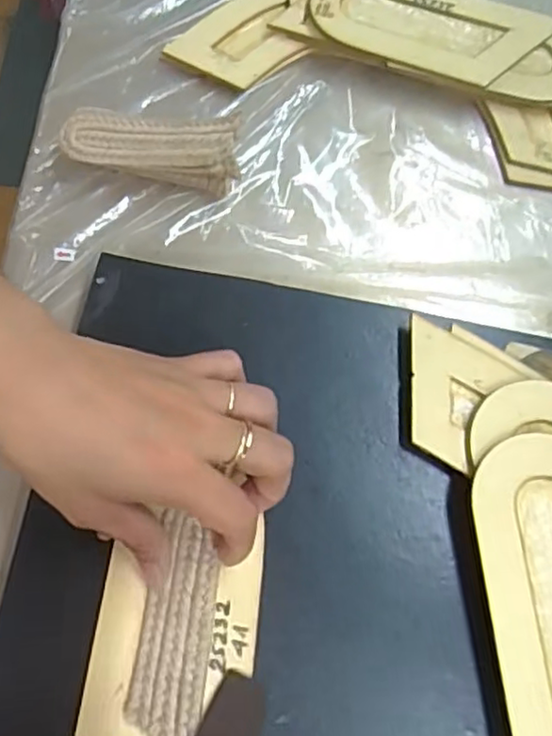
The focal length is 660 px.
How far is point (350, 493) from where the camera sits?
0.337m

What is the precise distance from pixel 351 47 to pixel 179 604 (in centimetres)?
34.2

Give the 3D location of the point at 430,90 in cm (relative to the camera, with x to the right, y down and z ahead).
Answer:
(10.0, -18.0, 41.2)

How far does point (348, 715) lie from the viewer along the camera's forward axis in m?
0.315

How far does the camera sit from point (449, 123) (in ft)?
1.359

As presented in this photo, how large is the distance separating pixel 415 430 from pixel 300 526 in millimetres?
72

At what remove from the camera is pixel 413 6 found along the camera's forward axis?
0.414 meters

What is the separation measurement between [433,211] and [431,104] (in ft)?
0.243

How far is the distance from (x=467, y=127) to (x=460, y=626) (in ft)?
0.936

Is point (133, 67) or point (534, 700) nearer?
point (534, 700)

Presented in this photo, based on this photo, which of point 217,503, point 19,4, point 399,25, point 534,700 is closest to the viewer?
point 217,503

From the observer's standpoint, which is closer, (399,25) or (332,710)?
(332,710)

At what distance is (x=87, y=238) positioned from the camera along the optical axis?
377 millimetres

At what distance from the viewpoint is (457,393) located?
34.2 cm

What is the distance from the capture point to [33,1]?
1.193m

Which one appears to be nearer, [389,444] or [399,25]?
[389,444]

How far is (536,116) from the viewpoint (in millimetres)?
413

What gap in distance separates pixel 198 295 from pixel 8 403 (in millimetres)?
133

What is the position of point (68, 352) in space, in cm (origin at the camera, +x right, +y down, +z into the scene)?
(-8.5, -0.7, 26.7)

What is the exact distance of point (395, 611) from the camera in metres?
0.329

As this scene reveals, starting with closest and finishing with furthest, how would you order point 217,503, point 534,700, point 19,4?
1. point 217,503
2. point 534,700
3. point 19,4

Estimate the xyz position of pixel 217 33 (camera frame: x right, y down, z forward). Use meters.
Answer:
(-0.039, -0.224, 0.412)

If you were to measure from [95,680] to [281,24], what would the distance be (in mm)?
388
